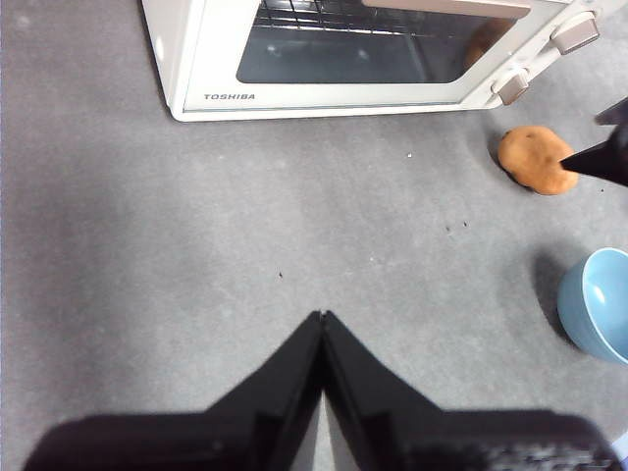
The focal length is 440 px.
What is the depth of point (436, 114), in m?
0.51
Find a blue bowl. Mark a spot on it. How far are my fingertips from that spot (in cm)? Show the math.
Where the fingertips would meet: pixel (324, 343), depth ≈ 12.3 cm
Blue bowl: pixel (594, 288), depth ≈ 49.4 cm
Ahead = object depth − fingertip depth = 49.4 − 12.3 = 37.1 cm
Right of the fingertips ≈ 29.9 cm
Down from the fingertips ≈ 2.9 cm
Distance = √(ahead² + right² + down²) = √(37.1² + 29.9² + 2.9²) = 47.7 cm
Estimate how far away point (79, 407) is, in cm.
29.0
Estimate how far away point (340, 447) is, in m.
0.10
